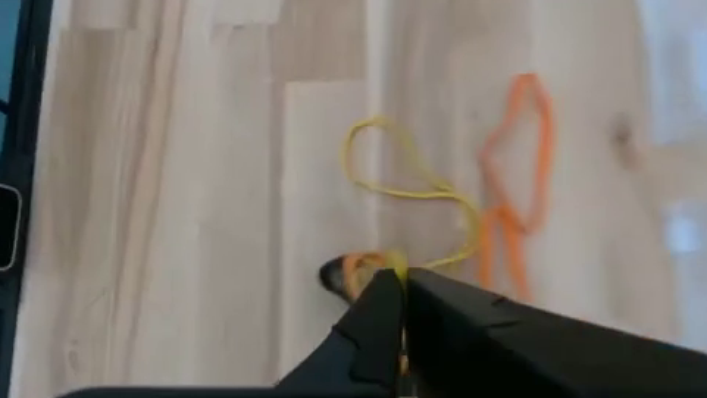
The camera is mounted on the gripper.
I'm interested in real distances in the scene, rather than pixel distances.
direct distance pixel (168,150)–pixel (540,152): 7.6 in
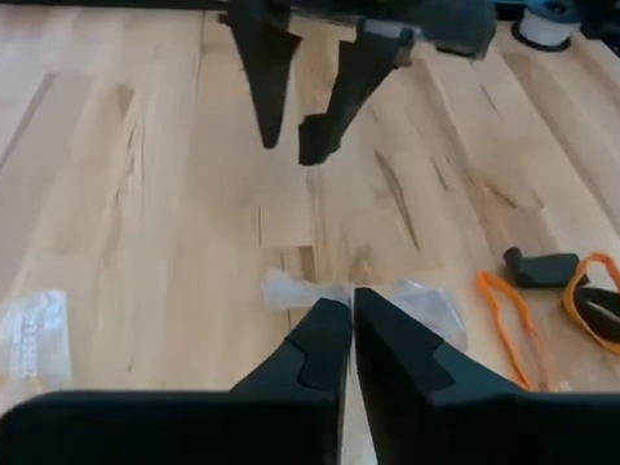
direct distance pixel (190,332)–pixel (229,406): 8.5 in
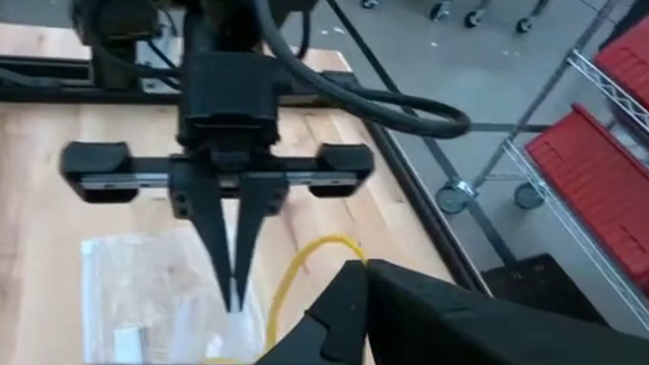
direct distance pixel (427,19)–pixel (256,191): 126.3 in
